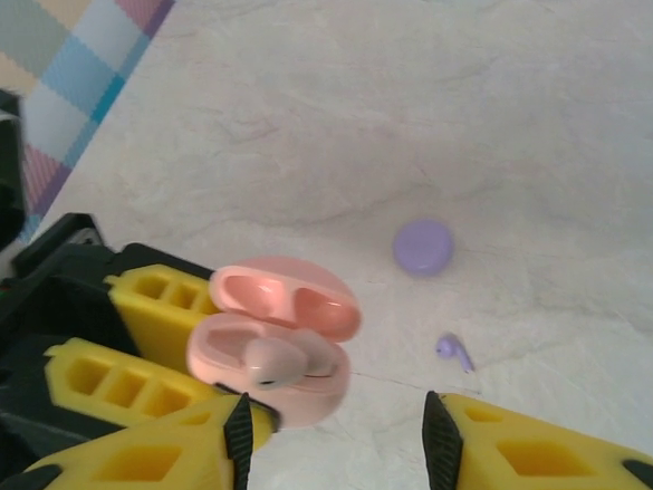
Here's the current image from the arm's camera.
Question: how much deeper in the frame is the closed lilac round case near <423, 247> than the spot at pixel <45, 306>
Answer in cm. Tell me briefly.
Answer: by 22.3 centimetres

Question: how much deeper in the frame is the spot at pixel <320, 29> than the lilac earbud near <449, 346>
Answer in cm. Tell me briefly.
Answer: by 21.3 centimetres

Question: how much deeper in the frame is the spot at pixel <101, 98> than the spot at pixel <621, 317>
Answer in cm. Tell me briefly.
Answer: by 41.2 centimetres

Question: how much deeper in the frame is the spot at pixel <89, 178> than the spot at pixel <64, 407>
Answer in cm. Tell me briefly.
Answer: by 50.9 centimetres

